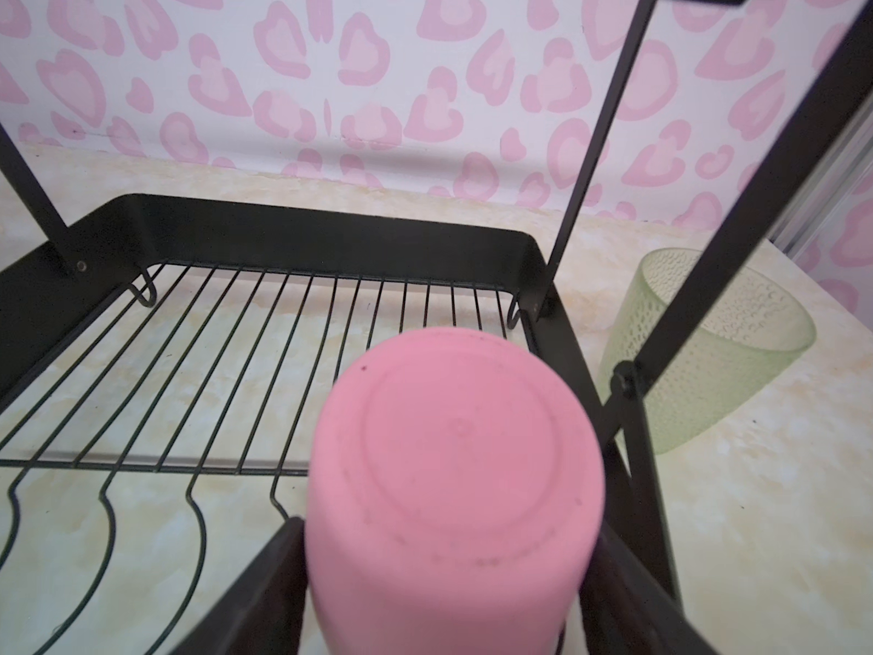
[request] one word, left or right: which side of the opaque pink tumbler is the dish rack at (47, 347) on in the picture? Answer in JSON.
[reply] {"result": "left"}
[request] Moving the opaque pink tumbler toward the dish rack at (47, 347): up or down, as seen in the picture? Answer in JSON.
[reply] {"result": "up"}
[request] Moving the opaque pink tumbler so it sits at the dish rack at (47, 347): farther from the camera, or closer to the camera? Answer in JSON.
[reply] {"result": "farther"}
